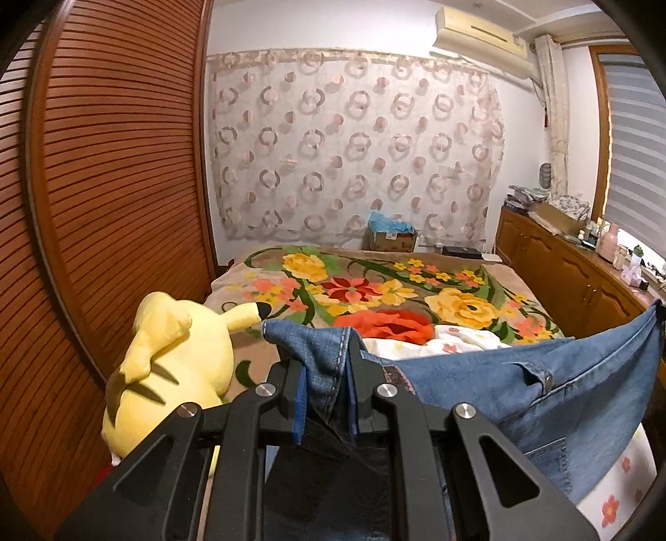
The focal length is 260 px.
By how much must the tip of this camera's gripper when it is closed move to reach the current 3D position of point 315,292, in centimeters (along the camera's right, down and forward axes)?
(-3.6, 0.6, 81.4)

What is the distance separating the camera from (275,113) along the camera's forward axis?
4.913 ft

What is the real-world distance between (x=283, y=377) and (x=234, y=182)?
1946mm

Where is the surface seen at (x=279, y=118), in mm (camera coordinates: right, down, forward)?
(-323, -1125, 1516)

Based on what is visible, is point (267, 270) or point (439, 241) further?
point (439, 241)

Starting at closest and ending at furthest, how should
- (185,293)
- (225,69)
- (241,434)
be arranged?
(241,434) → (185,293) → (225,69)

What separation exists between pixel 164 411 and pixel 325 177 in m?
1.709

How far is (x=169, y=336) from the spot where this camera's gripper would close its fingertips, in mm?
376

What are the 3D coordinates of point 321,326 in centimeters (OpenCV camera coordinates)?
(-1.4, 13.8, 77.9)

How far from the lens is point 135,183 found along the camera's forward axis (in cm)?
50.3

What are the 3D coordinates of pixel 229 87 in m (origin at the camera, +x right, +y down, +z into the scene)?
(-0.700, -1.402, 1.385)

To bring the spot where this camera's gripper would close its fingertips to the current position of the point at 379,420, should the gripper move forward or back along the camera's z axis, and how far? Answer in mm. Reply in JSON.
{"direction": "back", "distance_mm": 61}

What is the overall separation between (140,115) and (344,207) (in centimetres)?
150.7

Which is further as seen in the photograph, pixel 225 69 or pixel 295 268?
pixel 225 69

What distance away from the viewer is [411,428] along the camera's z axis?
6.0 cm

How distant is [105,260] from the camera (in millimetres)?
426

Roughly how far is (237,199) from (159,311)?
161.8 cm

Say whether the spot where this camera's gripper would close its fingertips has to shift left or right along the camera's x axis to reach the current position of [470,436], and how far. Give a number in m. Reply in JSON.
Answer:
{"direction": "right", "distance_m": 0.041}

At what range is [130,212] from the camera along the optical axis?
0.503 meters

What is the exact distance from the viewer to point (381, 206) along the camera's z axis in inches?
70.73

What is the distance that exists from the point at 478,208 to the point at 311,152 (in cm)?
133.5

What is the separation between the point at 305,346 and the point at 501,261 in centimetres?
207.3

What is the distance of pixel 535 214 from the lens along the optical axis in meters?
1.358

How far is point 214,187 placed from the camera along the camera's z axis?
1.773 meters

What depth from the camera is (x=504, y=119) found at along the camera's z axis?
1343 mm

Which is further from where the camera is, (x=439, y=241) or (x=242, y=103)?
(x=439, y=241)

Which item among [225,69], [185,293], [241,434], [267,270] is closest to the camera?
[241,434]
